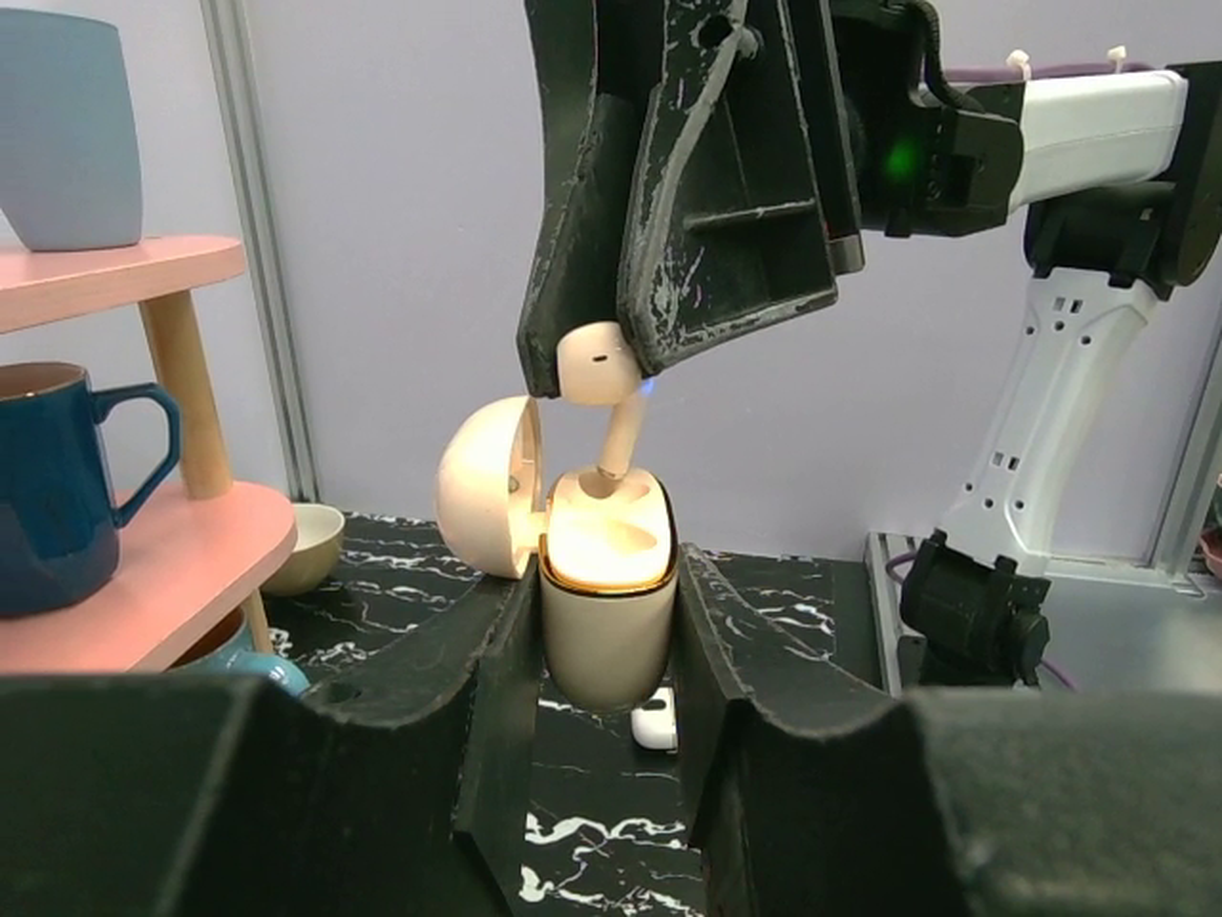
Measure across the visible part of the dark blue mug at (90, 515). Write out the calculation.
Real size ≈ 10.6 cm
Opposite edges: (90, 388), (90, 595)
Apparent size = 595 − 388 = 207 px
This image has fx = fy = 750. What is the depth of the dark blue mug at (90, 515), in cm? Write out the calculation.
Depth = focal length × real size ÷ apparent size = 750 × 10.6 ÷ 207 = 38.4 cm
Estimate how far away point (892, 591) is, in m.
0.74
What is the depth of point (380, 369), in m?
0.92
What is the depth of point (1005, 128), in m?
0.28
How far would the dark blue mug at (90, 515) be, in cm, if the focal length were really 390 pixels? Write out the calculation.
Depth = focal length × real size ÷ apparent size = 390 × 10.6 ÷ 207 = 20.0 cm
